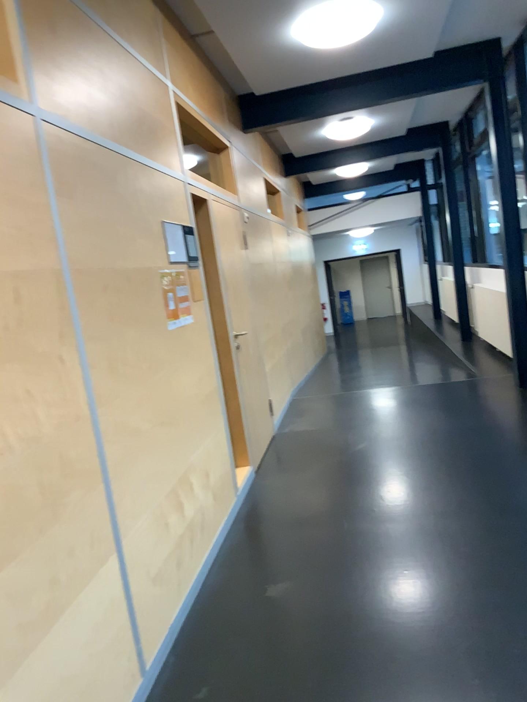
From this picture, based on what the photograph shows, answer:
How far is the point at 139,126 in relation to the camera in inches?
114

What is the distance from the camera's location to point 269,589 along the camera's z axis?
8.68 feet

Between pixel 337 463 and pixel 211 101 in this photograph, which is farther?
pixel 211 101

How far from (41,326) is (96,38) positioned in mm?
1448

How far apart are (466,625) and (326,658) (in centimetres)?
54

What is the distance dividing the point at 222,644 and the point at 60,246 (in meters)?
1.64

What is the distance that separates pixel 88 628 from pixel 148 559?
0.53 m

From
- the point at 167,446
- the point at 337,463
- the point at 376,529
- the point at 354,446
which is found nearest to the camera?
the point at 167,446

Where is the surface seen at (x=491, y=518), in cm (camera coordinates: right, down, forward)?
(117, 90, 299)

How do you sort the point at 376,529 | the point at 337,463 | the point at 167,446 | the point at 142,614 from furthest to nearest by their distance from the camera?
1. the point at 337,463
2. the point at 376,529
3. the point at 167,446
4. the point at 142,614

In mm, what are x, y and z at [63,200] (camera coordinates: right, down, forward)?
(-689, -496, 2020)

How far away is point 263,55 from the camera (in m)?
4.41

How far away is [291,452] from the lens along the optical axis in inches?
181

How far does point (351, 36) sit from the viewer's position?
4168 mm

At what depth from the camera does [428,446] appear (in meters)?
4.20

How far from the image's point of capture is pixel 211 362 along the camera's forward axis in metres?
3.76

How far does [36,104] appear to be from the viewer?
193cm

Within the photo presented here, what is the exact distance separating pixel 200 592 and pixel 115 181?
6.25 feet

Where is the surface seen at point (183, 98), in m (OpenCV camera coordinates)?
(-0.52, -1.63, 3.88)

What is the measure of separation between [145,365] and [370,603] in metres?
1.39

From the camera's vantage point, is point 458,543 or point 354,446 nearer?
point 458,543

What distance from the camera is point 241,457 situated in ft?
14.1

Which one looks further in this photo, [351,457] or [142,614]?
[351,457]
